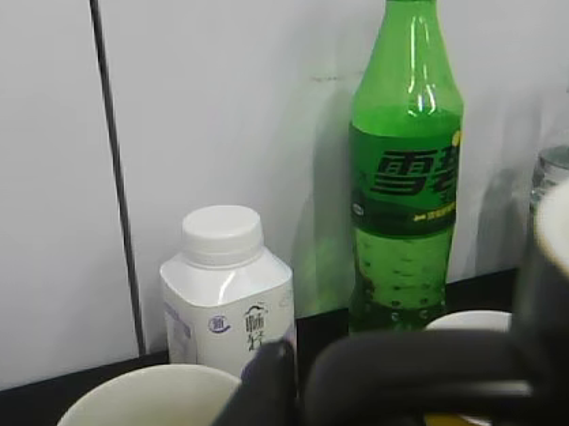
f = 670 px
Please compare the spot at 418,149 and the spot at 75,374 and say which is nearer to the camera. The spot at 418,149.
Where along the depth axis is the spot at 238,219, counting from the camera in centimeters? Approximately 31.1cm.
I'd like to know the distance between the spot at 238,219 and the spot at 418,149. Answer in centimeters. Approximately 9.3cm.
Estimate how far from the lens the spot at 330,40 is. Answer in centimeters. Approximately 37.2cm.
Not the pixel distance, the real one: how far is the spot at 79,150 from the spot at 3,213 in centimeters? Approximately 5.0cm.
Find the depth of the spot at 109,234. Answer in centimeters. Approximately 37.2cm.
Length of the straight line joining the spot at 109,234 and the spot at 75,374 in centimeters? Approximately 8.4cm.
